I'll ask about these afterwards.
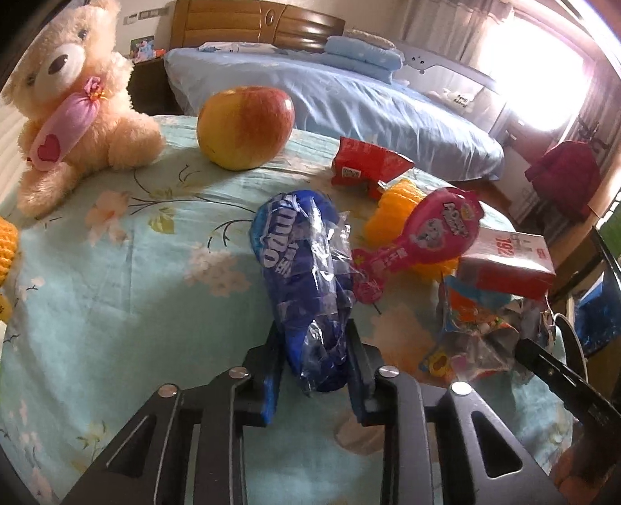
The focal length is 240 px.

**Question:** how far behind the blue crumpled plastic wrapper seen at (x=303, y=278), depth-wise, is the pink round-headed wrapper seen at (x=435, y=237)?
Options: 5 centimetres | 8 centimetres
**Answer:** 5 centimetres

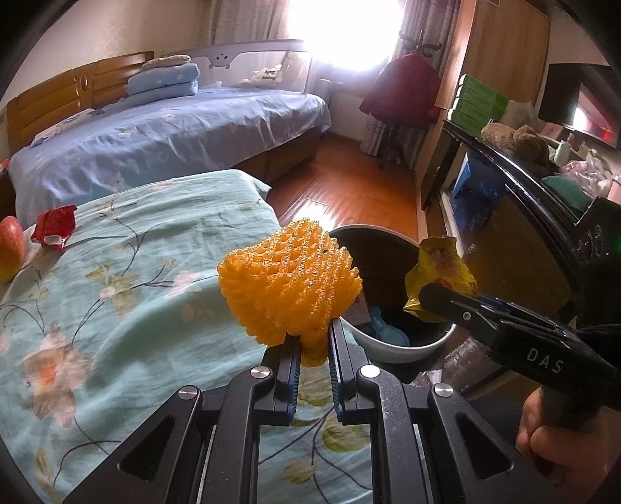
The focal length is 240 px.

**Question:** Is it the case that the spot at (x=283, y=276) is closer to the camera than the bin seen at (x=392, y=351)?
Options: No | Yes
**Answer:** Yes

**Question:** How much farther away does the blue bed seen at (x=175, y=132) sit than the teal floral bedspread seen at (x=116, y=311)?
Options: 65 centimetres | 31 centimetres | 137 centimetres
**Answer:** 31 centimetres

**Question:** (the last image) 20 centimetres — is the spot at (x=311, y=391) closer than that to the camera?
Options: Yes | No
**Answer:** Yes

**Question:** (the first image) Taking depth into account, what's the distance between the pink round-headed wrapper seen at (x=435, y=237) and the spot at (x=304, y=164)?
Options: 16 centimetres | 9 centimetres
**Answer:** 16 centimetres

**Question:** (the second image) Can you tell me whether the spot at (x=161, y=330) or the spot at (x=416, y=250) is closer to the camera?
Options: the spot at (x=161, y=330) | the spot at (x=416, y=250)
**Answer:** the spot at (x=161, y=330)

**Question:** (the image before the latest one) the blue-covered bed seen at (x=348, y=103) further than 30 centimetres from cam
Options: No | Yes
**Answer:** Yes

